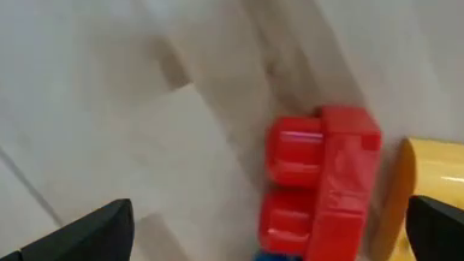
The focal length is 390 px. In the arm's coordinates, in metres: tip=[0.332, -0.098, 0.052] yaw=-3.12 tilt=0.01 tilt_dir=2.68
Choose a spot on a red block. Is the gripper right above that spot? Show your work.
Red block: pixel (323, 148)
Spot straight below the gripper: (270, 164)
Error right in the picture ≈ 0.019 m
Error up in the picture ≈ 0.009 m
Picture right, in the arm's axes = (cos(yaw), sin(yaw)) = (cos(-3.12), sin(-3.12)) = (-1.000, -0.022)
Picture up, in the arm's axes = (-sin(yaw), cos(yaw)) = (0.022, -1.000)
Move = error right · picture right + error up · picture up = 0.019 · (-1.000, -0.022) + 0.009 · (0.022, -1.000) = (-0.019, -0.009) m
New position = tip + move = (0.332, -0.098) + (-0.019, -0.009) = (0.313, -0.107) m
Length of the move = √((-0.019)² + (-0.009)²) = 0.021 m
Lined up (within 0.02 m)? 0.021 ≥ 0.02, so no
